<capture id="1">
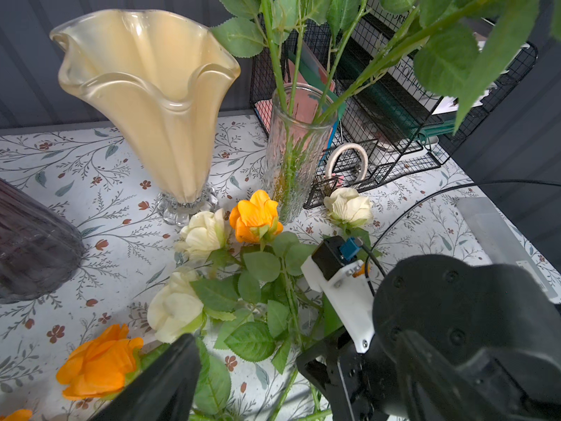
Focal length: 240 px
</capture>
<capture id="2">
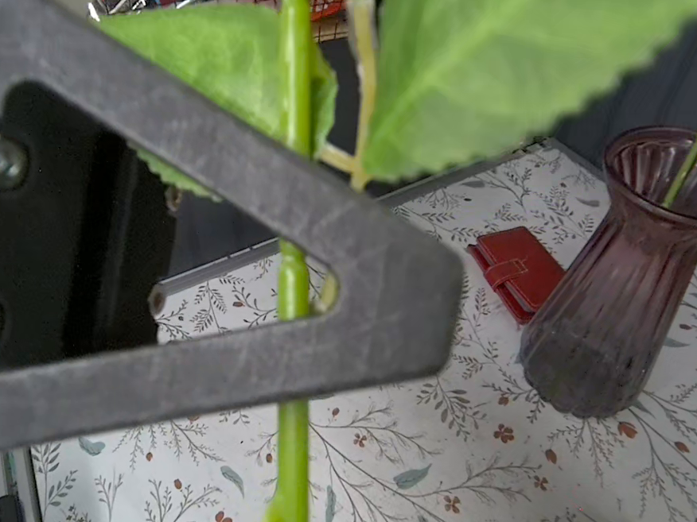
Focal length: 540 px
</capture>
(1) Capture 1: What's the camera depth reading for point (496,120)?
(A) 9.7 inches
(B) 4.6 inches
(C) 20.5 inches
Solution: C
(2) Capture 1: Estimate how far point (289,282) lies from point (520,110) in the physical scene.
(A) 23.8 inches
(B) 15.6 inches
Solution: A
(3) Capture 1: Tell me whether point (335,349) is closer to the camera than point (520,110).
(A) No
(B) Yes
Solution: B
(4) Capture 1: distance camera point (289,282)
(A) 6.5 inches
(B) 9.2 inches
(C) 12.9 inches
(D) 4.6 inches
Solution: C
